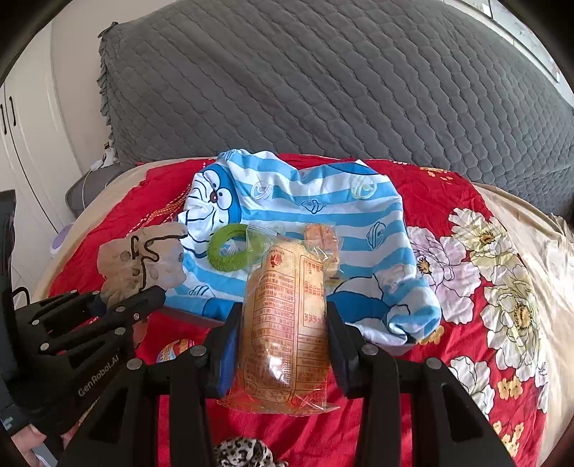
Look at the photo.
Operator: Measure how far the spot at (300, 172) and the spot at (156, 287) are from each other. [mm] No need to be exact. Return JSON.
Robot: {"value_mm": 256}
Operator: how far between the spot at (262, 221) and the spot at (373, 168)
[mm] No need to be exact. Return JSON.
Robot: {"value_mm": 250}
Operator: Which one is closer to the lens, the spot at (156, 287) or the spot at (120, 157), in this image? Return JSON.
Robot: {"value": "spot at (156, 287)"}
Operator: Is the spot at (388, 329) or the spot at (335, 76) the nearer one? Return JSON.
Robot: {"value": "spot at (388, 329)"}
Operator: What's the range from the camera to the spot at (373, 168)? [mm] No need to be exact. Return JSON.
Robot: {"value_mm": 395}
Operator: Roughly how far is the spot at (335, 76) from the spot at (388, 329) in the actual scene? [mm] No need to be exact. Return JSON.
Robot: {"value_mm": 525}
